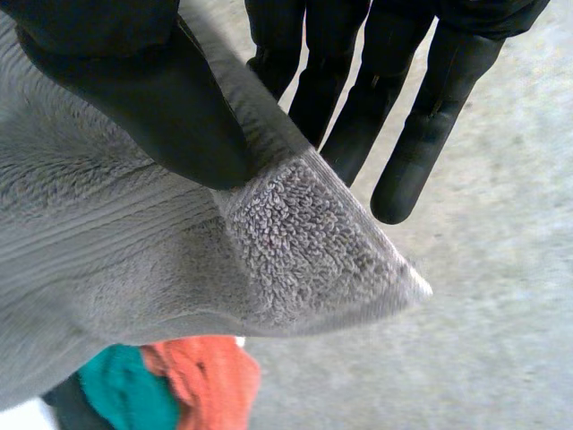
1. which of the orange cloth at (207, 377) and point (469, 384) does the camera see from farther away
point (469, 384)
